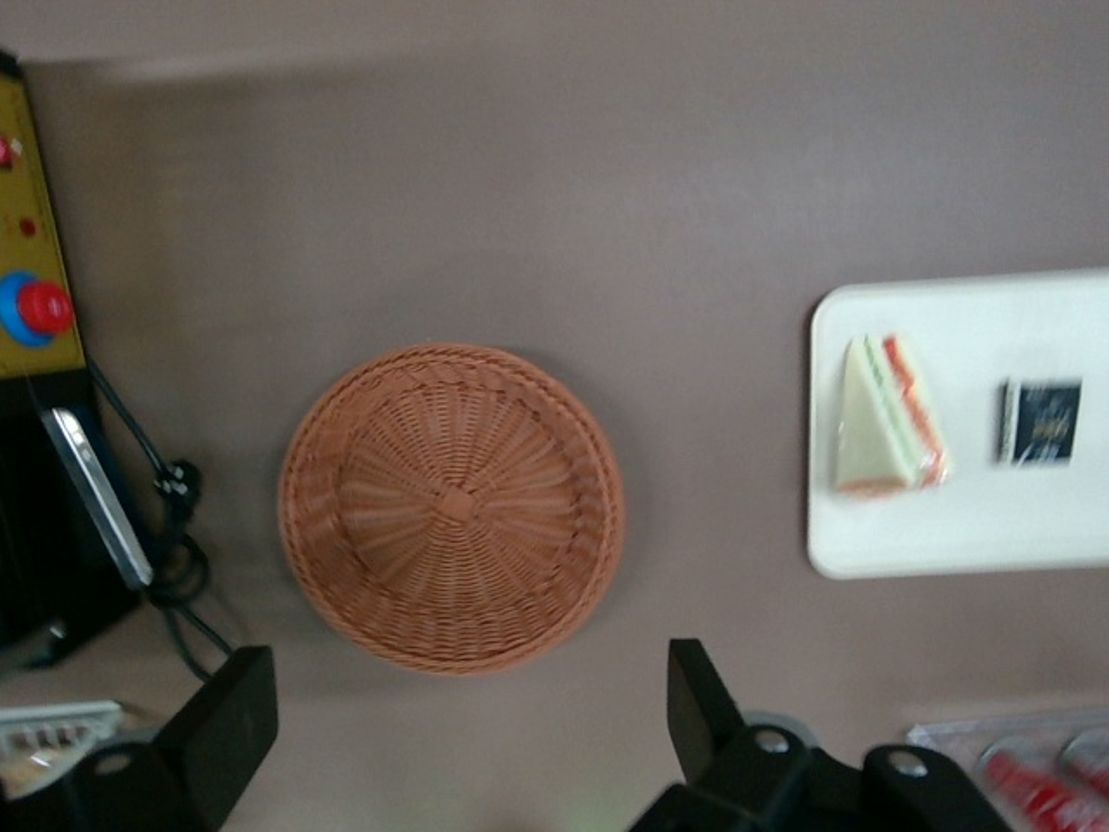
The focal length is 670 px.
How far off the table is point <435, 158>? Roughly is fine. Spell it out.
Zero inches.
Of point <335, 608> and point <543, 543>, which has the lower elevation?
Point <543, 543>.
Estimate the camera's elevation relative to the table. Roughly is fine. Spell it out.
Twenty-four inches.
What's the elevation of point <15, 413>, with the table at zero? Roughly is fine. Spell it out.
Four inches.
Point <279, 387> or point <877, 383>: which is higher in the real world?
Point <877, 383>.
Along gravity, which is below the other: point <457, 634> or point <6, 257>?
Point <457, 634>.
